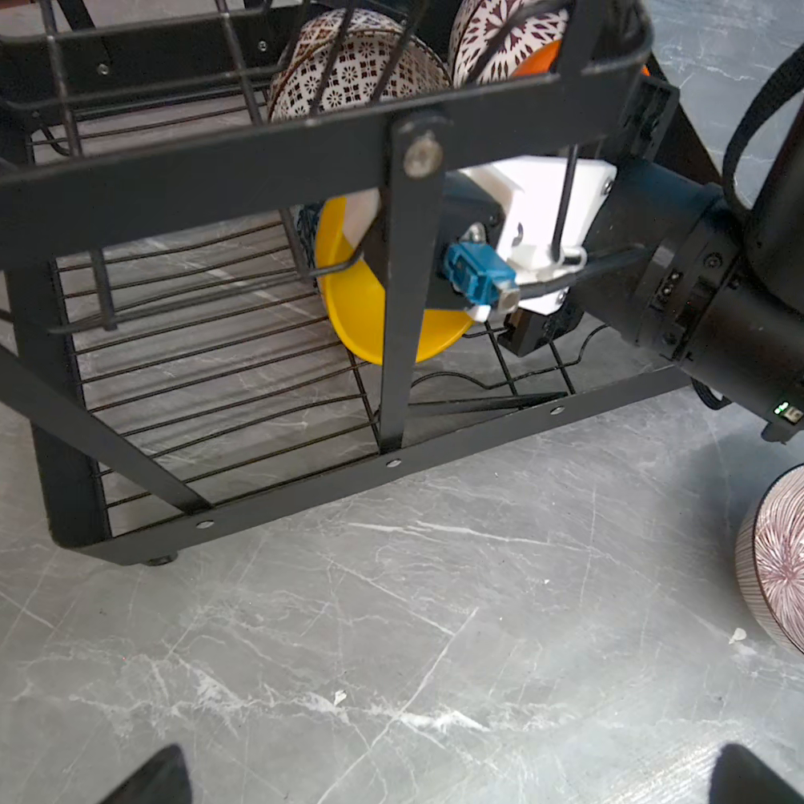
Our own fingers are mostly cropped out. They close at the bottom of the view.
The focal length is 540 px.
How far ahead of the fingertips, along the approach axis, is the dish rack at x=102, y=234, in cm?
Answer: Around 4.9cm to go.
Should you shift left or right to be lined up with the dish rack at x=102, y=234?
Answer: Left.
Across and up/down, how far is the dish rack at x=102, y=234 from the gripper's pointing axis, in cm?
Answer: Move the gripper 6.8cm to the left and 7.9cm up.
